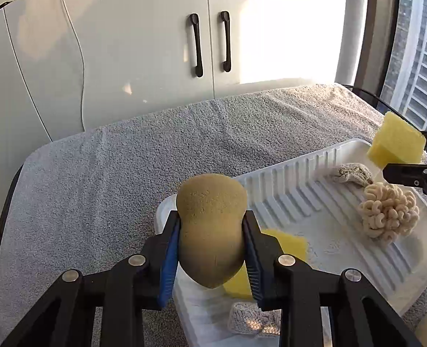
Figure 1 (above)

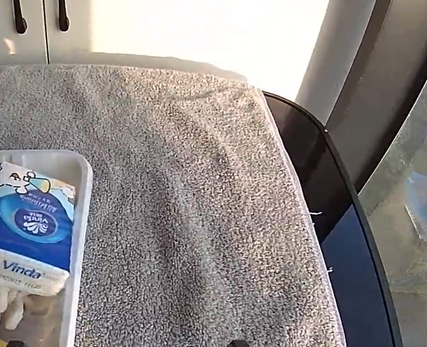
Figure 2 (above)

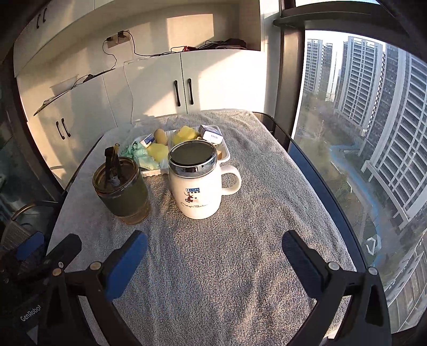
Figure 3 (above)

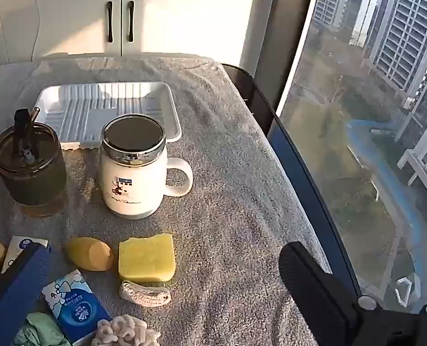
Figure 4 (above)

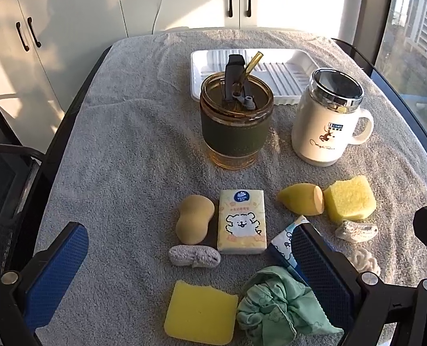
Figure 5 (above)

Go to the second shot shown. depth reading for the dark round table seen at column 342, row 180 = 35.3 centimetres
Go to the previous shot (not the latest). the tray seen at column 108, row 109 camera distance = 51.7 centimetres
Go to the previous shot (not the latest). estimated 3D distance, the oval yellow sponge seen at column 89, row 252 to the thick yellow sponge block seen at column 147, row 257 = 6.7 centimetres
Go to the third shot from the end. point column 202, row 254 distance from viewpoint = 24.9 centimetres
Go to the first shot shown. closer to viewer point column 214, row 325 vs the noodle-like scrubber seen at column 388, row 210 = point column 214, row 325
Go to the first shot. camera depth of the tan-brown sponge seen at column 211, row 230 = 9.7 centimetres
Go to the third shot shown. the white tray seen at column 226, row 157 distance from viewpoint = 37.0 centimetres
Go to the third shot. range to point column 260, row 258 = 23.6 centimetres
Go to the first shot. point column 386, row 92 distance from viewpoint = 53.9 centimetres
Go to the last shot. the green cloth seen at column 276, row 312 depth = 18.7 centimetres
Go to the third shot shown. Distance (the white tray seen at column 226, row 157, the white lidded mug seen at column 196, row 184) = 15.8 centimetres
